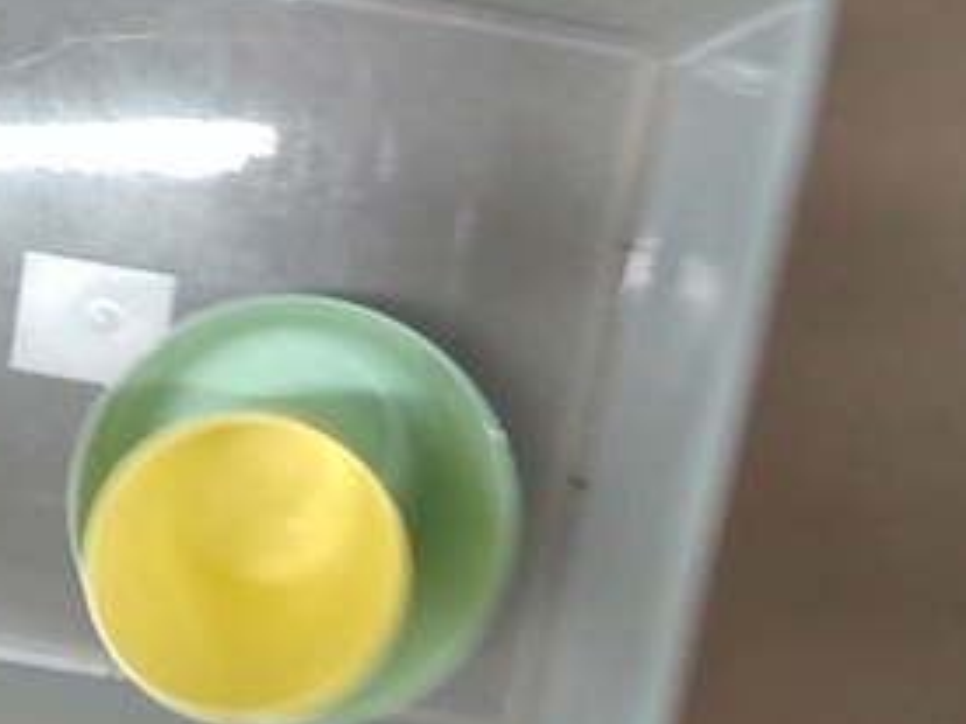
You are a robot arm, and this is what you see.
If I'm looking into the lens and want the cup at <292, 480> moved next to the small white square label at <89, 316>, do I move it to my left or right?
right
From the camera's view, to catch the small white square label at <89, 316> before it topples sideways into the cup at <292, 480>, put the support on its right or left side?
right
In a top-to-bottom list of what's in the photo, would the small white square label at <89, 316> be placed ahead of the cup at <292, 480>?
yes
